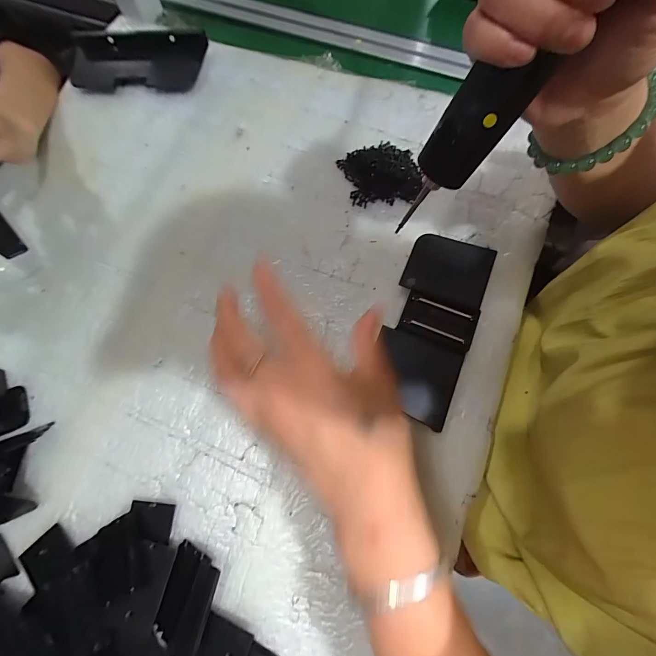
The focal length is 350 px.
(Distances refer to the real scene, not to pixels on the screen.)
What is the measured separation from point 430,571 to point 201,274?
30.0cm

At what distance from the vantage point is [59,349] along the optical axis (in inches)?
12.92

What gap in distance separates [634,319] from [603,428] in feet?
0.23

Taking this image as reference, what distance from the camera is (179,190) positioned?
1.236 ft

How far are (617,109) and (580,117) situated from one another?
0.86 inches

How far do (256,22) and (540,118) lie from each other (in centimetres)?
43.6

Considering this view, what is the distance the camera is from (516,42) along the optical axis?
149 millimetres

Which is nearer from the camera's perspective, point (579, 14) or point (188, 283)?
point (579, 14)

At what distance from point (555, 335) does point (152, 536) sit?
0.34 m

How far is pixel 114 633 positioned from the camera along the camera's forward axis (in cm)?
24.3

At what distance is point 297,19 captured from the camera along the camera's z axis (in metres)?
0.45

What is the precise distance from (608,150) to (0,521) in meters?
0.51

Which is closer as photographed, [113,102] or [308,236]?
[308,236]

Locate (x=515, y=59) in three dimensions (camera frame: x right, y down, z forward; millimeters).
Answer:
(82, -118, 154)

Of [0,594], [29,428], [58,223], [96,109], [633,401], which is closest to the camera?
[633,401]

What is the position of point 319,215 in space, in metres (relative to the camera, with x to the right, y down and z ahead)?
(-0.009, -0.116, 0.363)

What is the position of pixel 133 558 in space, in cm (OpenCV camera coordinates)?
(-14.2, 16.8, 25.7)

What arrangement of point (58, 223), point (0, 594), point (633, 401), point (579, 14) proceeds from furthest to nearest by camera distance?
point (58, 223) → point (0, 594) → point (633, 401) → point (579, 14)

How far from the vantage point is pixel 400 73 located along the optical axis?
42.2 centimetres

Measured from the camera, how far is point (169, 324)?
12.96 inches

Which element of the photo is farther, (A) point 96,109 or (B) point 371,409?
(A) point 96,109

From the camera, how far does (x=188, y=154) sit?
39.0 centimetres

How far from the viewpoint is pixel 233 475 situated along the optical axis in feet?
0.94
